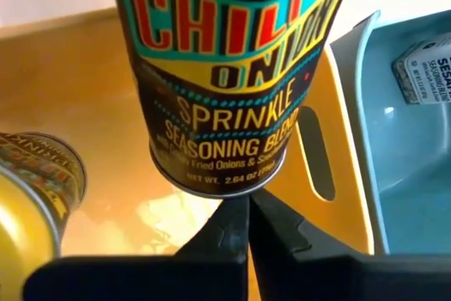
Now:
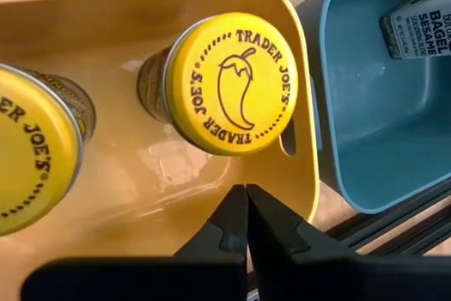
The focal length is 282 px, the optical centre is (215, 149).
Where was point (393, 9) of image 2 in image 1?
[404, 53]
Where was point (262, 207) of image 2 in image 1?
on the gripper
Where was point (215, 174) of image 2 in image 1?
hidden
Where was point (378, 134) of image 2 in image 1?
[402, 187]
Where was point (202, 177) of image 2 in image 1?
hidden
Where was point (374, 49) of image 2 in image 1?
[388, 95]
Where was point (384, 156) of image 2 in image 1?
[418, 215]
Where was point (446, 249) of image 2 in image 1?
out of view
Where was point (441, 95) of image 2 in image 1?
out of view
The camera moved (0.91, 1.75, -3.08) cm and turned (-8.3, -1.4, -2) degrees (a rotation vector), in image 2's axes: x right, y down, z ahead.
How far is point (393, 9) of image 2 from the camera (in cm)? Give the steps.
Match in image 1: (404, 53)
Lens distortion: small
With the camera's turn undone = (404, 53) rotated by (8.3, 1.4, 2) degrees = (431, 10)
Disparity in x = 431 - 393 = 38 px
Pixels from centre = 431 - 215 = 216 px
Depth = (focal length * move right - pixels from centre * move ahead) / disparity = (282 * 0.91 - 216 * (-3.08)) / 38 = (256.62 - (-665.28)) / 38 = 921.9 / 38 = 24.3 cm
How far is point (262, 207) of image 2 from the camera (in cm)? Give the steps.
Match in image 1: it moves with the camera, so can't triangulate
Depth ~ 8.3 cm
